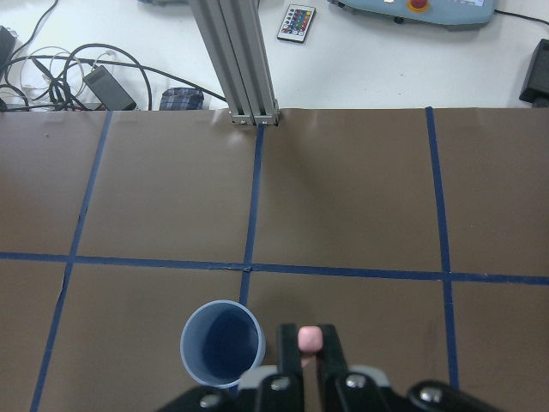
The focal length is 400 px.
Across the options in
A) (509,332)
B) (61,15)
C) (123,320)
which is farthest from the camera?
(61,15)

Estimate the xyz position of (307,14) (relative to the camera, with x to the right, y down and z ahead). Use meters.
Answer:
(0.059, -0.360, 0.749)

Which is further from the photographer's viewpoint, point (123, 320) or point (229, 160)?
point (229, 160)

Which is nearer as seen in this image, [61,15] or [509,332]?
[509,332]

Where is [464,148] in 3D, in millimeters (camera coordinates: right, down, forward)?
(253, -78, 535)

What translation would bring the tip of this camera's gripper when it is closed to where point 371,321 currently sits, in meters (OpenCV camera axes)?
(0.099, 0.078, 0.308)

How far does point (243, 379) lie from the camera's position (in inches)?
4.94

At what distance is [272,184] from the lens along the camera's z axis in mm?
550

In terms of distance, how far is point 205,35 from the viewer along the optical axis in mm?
429

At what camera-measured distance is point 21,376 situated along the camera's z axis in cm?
49.4

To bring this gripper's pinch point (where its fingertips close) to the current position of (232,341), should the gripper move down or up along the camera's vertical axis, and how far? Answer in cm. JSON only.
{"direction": "down", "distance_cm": 10.2}

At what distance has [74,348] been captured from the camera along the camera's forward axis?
49.9cm

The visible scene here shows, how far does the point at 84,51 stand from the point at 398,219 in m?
0.668

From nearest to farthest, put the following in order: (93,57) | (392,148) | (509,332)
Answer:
1. (509,332)
2. (392,148)
3. (93,57)

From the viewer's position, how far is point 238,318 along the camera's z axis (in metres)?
0.459

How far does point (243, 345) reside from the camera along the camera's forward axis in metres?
0.470

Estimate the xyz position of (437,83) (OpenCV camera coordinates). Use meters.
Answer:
(0.269, -0.204, 0.665)

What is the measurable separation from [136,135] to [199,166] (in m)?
0.118

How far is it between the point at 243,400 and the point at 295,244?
40.3 cm

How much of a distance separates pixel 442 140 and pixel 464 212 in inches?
4.18

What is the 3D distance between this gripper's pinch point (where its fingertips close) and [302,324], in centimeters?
32.8

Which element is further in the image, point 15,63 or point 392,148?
point 15,63

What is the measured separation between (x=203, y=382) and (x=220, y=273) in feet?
0.531

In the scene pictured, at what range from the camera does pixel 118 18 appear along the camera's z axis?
80.0 cm

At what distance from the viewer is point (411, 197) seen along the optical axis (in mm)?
519

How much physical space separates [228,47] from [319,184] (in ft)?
0.685

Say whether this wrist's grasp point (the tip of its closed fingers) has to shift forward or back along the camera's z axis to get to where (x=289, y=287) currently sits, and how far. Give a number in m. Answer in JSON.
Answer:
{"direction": "forward", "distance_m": 0.335}
